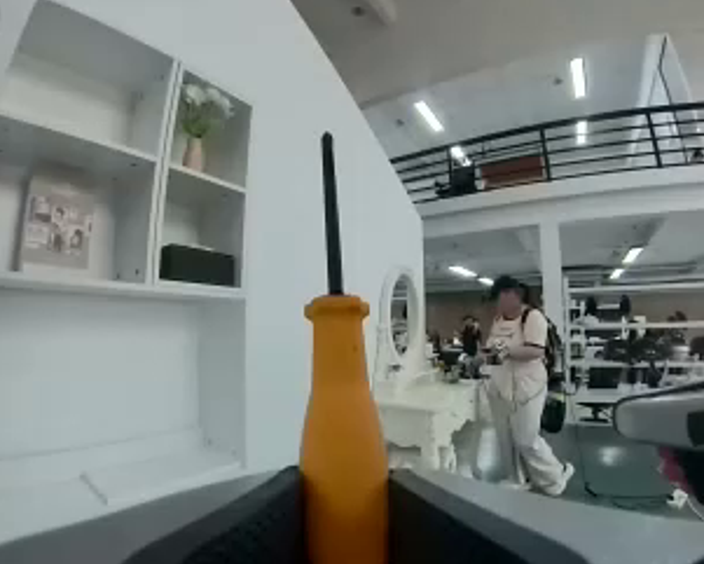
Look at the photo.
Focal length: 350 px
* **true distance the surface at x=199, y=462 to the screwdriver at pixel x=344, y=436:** 40.4 inches
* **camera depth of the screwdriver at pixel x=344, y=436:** 3.8 inches
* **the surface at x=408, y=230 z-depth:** 102.6 inches
